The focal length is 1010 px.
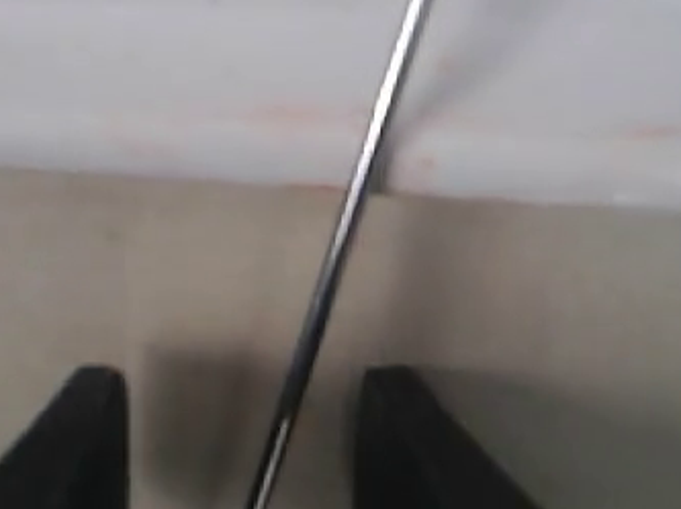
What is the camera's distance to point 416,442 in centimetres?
9.9

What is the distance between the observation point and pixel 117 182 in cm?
12.4

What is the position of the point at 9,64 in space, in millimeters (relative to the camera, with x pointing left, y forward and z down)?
(40, 118, -23)

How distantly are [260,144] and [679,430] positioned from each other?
60 millimetres

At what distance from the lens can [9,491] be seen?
0.283ft

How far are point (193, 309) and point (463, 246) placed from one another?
0.035 metres

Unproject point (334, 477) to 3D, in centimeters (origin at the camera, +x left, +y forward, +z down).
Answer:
(0.1, 13.4, 2.9)

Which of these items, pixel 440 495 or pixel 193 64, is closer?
pixel 440 495

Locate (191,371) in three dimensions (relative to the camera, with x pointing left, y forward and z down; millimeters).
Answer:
(19, 132, 15)

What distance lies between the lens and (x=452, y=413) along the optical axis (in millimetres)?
129

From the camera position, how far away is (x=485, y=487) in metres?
0.092

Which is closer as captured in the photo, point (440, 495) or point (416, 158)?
point (440, 495)

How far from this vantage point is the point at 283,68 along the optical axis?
4.55 inches

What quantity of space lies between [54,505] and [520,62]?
0.220 ft

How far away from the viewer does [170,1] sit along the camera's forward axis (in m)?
0.115

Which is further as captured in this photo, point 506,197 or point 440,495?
point 506,197

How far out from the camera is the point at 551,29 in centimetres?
11.2

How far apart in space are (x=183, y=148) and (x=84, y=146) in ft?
0.039

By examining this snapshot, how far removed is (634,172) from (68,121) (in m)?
0.064

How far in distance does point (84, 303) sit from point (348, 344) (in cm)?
3.5

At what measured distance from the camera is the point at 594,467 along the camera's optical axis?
0.129 m
